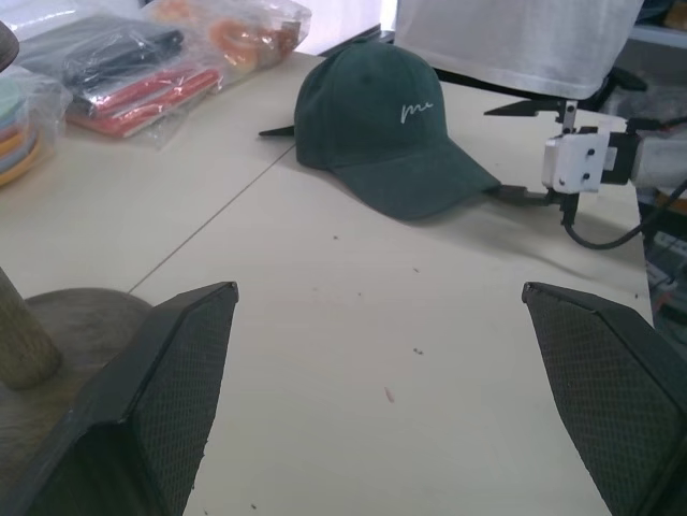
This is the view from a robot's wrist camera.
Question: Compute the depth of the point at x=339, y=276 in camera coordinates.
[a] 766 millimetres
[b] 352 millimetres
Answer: [b]

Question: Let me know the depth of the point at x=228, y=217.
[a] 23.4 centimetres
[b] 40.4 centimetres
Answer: [b]

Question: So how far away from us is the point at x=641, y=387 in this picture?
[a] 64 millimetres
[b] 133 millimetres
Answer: [a]

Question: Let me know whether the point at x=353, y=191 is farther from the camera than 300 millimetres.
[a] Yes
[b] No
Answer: [a]

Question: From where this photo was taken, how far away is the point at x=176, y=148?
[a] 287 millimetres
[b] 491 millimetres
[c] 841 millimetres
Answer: [b]

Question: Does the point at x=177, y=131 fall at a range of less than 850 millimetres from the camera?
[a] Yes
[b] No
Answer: [a]

